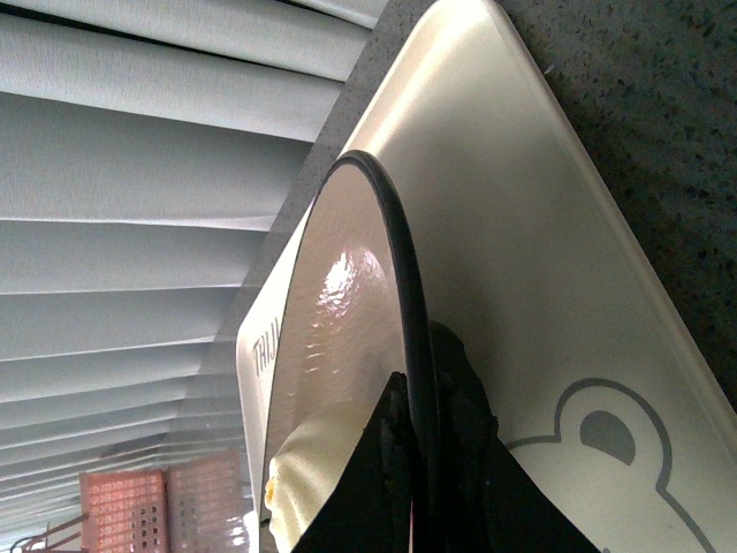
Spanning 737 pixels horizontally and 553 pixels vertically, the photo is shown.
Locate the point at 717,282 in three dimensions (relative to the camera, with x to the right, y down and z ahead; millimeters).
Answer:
(82, 0, 107)

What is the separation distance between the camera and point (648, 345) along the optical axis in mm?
114

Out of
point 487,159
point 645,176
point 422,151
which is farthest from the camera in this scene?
point 422,151

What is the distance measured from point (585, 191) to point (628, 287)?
0.096 ft

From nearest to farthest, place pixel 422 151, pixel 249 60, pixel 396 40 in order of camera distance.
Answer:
pixel 422 151
pixel 396 40
pixel 249 60

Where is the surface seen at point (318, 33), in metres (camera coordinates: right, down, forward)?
(-0.028, -0.138, 0.254)

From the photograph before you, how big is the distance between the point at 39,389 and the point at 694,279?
2.448 ft

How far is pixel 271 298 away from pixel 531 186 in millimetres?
285

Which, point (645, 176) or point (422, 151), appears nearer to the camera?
point (645, 176)

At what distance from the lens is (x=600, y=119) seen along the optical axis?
133 mm

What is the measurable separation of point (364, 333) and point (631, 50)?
0.434 ft

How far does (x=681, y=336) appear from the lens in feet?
0.352

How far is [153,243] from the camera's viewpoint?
1.376 feet

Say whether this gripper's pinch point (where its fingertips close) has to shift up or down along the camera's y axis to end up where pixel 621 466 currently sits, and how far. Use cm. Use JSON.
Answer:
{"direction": "down", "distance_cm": 2.7}

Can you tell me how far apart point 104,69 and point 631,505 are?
0.971 ft

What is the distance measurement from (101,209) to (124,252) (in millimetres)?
98

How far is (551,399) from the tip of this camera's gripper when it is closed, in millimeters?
67

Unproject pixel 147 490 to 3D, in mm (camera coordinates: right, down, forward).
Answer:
(-506, 477, 1041)

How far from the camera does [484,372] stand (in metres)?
0.169

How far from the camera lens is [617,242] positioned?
0.120 m

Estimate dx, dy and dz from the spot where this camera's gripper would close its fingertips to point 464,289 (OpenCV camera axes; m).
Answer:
(0.029, -0.020, 0.077)

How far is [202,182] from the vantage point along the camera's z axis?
1.132ft

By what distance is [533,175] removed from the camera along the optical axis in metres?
0.145

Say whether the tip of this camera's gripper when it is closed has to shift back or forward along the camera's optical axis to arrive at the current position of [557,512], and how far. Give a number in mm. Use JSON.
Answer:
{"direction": "back", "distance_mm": 38}

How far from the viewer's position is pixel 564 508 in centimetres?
13.8

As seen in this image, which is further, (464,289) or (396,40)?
(396,40)
